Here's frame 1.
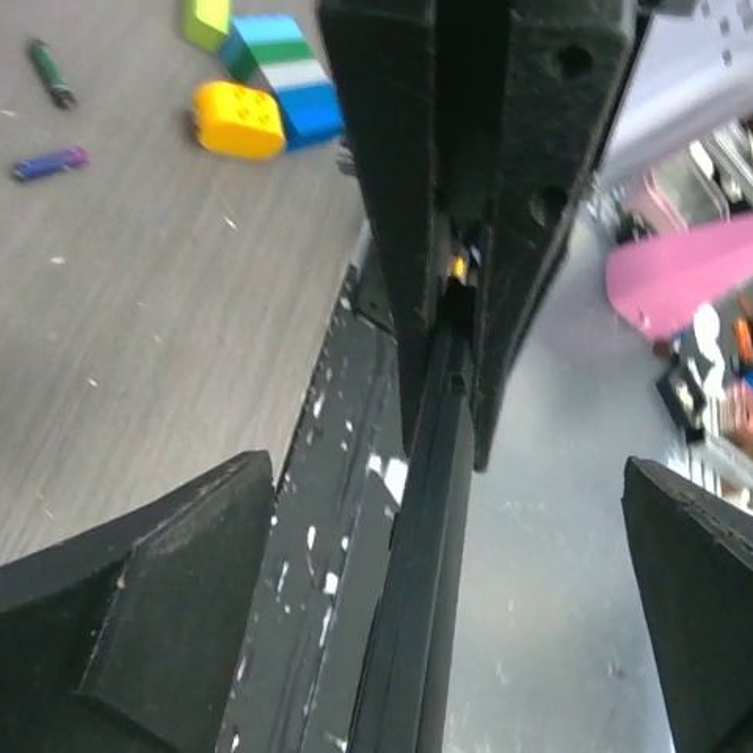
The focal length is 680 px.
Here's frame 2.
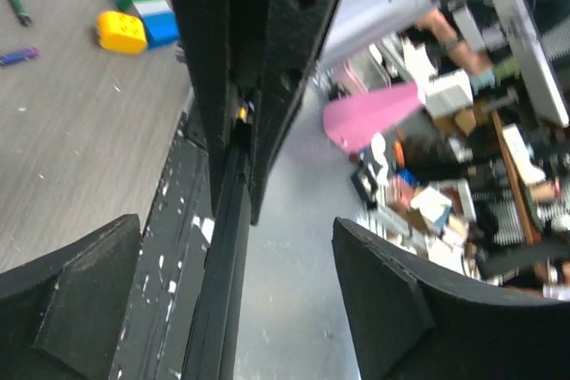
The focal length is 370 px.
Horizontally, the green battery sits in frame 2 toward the left.
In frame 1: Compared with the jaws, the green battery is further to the left in the image.
